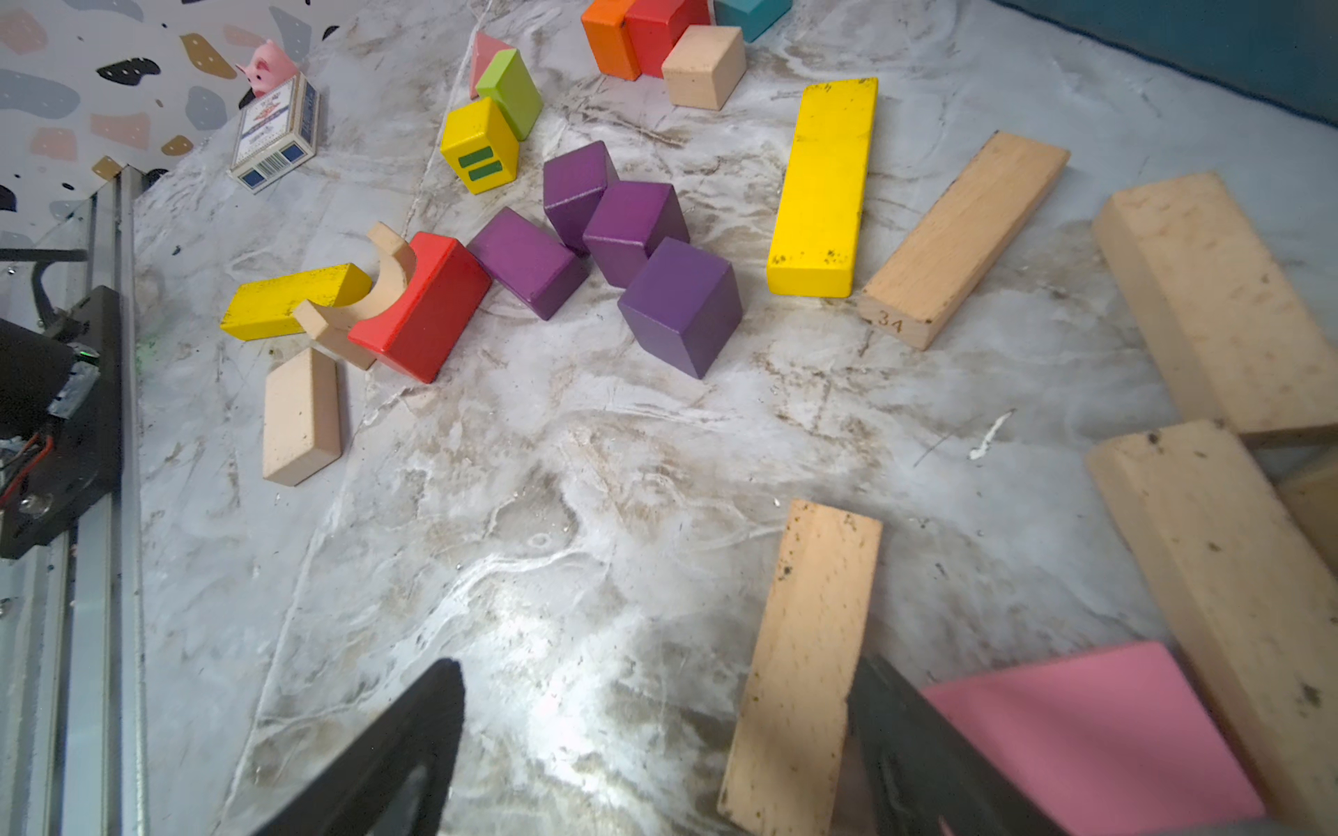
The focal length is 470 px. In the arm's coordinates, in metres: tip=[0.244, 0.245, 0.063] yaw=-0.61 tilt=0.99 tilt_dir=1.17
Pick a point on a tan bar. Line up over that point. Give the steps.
Tan bar: at (803, 666)
Where the gripper would land: (710, 683)
Offset right in the picture ≈ 0.027 m
Offset up in the picture ≈ 0.004 m
Picture right, in the arm's axes = (cos(yaw), sin(yaw)) = (cos(-0.61), sin(-0.61)) = (0.820, -0.573)
Picture up, in the arm's axes = (-sin(yaw), cos(yaw)) = (0.573, 0.820)
Move = offset right × picture right + offset up × picture up = 0.027 × (0.820, -0.573) + 0.004 × (0.573, 0.820) = (0.024, -0.012) m
New position = tip + move = (0.244, 0.245) + (0.024, -0.012) = (0.268, 0.233) m
Length of the move = √(0.024² + (-0.012)²) = 0.027 m
Already lined up (within 0.02 m)? 0.027 ≥ 0.02, so no
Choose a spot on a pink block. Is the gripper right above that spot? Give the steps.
Pink block: at (1086, 730)
Where the gripper would land: (710, 683)
Offset right in the picture ≈ 0.082 m
Offset up in the picture ≈ -0.007 m
Picture right, in the arm's axes = (cos(yaw), sin(yaw)) = (cos(-0.61), sin(-0.61)) = (0.820, -0.573)
Picture up, in the arm's axes = (-sin(yaw), cos(yaw)) = (0.573, 0.820)
Move = offset right × picture right + offset up × picture up = 0.082 × (0.820, -0.573) + (-0.007) × (0.573, 0.820) = (0.063, -0.053) m
New position = tip + move = (0.244, 0.245) + (0.063, -0.053) = (0.307, 0.192) m
Length of the move = √(0.063² + (-0.053)²) = 0.082 m
Lined up (within 0.02 m)? 0.082 ≥ 0.02, so no
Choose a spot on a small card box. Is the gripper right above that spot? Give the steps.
Small card box: at (279, 134)
Where the gripper would land: (710, 683)
Offset right in the picture ≈ -0.300 m
Offset up in the picture ≈ 0.325 m
Picture right, in the arm's axes = (cos(yaw), sin(yaw)) = (cos(-0.61), sin(-0.61)) = (0.820, -0.573)
Picture up, in the arm's axes = (-sin(yaw), cos(yaw)) = (0.573, 0.820)
Move = offset right × picture right + offset up × picture up = -0.300 × (0.820, -0.573) + 0.325 × (0.573, 0.820) = (-0.060, 0.438) m
New position = tip + move = (0.244, 0.245) + (-0.060, 0.438) = (0.184, 0.683) m
Length of the move = √((-0.060)² + 0.438²) = 0.442 m
Lined up (within 0.02 m)? 0.442 ≥ 0.02, so no
